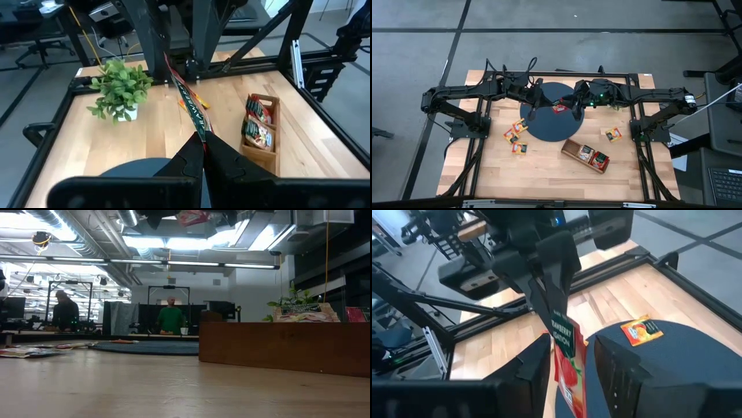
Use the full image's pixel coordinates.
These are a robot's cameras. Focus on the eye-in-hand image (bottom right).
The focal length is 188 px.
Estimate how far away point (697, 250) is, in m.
1.859
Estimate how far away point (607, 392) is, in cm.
8.5
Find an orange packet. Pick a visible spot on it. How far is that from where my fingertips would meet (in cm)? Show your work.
Where the fingertips would meet: pixel (575, 345), depth ≈ 10.9 cm
Orange packet: pixel (641, 331), depth ≈ 45.7 cm
Ahead = object depth − fingertip depth = 45.7 − 10.9 = 34.8 cm
Right of the fingertips ≈ 19.5 cm
Down from the fingertips ≈ 2.3 cm
Distance = √(ahead² + right² + down²) = √(34.8² + 19.5² + 2.3²) = 40.0 cm
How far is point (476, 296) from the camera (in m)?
0.212
